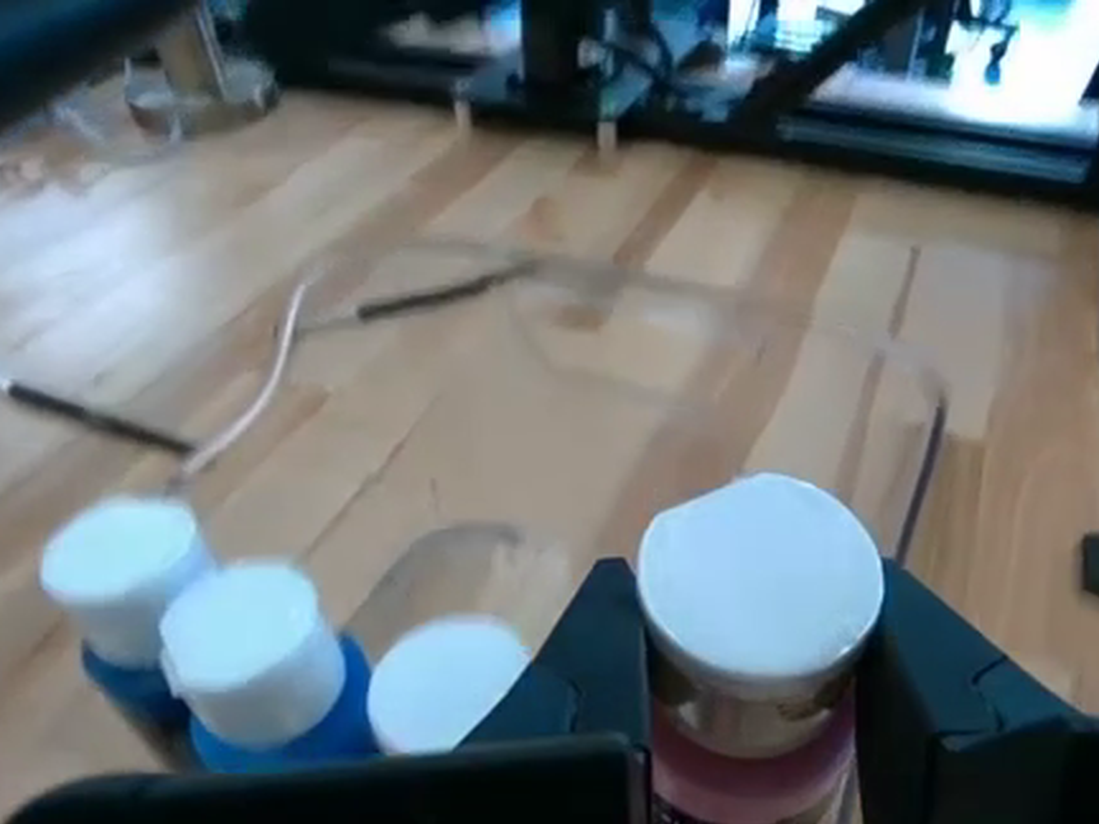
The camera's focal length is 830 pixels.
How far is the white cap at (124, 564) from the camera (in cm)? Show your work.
Actual span ≈ 2.9 cm
Endpoints: (82, 637), (163, 499)
Span in pixels = sqrt((163 - 82)^2 + (637 - 499)^2) = 160 px
Depth = focal length * actual span / span in pixels = 830 * 2.9 / 160 = 15.0 cm
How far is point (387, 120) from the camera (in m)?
0.581
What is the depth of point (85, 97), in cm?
59.3
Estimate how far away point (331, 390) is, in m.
0.357
